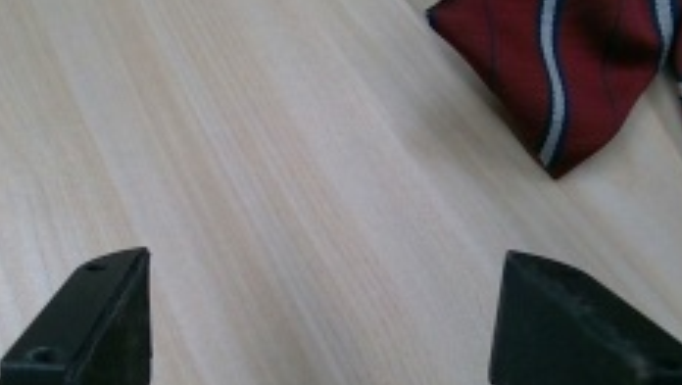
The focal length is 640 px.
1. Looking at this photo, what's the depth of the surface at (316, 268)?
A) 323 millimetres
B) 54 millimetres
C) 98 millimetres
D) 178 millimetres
D)
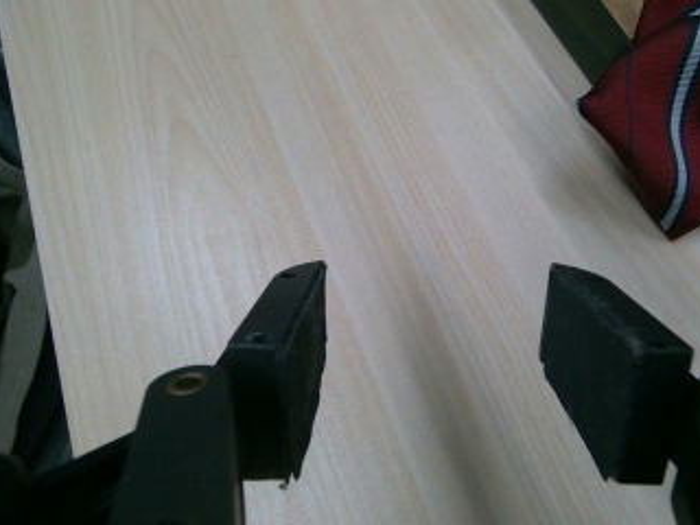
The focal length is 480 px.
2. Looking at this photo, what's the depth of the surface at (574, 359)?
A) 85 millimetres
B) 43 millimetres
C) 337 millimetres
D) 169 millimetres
A)
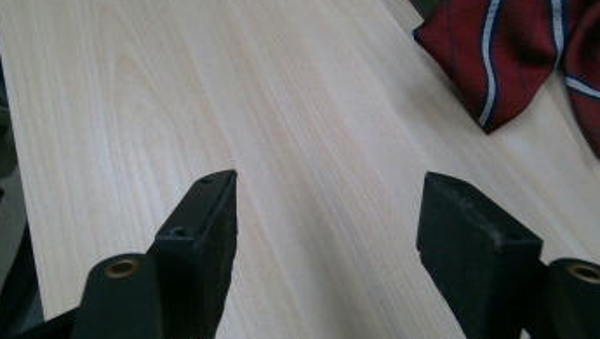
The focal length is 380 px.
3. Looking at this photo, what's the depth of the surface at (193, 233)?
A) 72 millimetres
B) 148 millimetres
A)
